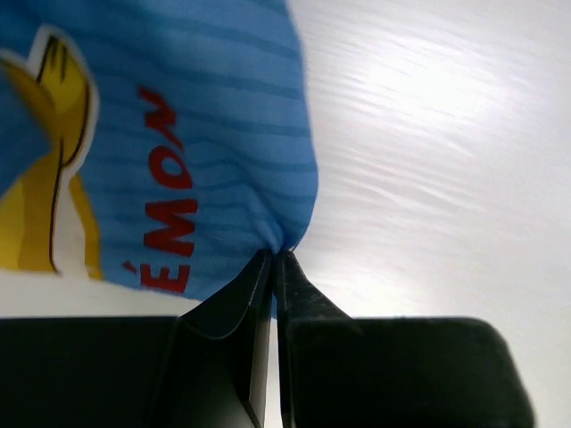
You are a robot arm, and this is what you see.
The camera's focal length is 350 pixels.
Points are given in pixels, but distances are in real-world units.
Euclidean distance the spot at pixel <27, 291> to the spot at pixel <412, 276> ... 170 mm
distance between the spot at pixel <250, 235> and the spot at pixel <103, 288> ... 75 mm
camera-to-spot at pixel <103, 288> distance ... 159 mm
nearest pick (the spot at pixel <345, 215>, the spot at pixel <294, 264>) ... The spot at pixel <294, 264>
3D distance between the spot at pixel <145, 69> and the spot at pixel <294, 264> ... 88 mm
the spot at pixel <412, 276> camera distance ... 153 mm
